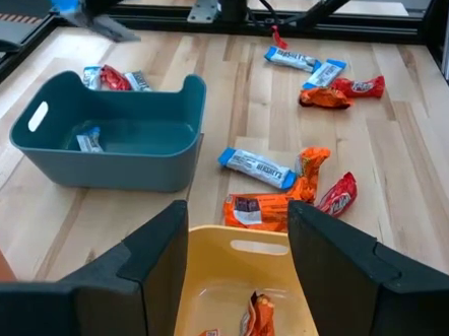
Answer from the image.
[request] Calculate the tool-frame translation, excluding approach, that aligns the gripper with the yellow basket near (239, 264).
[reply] Right: 1.6 centimetres, down: 13.2 centimetres
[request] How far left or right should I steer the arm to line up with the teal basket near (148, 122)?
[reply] Left: 9.5 centimetres
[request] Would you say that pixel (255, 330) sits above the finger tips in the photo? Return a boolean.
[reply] False
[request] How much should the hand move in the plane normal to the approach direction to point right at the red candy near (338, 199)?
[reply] Right: 12.6 centimetres, down: 10.6 centimetres
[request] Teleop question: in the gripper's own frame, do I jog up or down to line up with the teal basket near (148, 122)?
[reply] Down
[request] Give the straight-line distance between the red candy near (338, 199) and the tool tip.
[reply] 27.1 centimetres
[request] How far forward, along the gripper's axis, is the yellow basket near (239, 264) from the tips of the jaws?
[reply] 14.2 centimetres
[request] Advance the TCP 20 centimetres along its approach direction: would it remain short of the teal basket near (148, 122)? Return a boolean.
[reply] True
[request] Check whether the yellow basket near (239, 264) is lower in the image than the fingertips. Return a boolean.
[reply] True
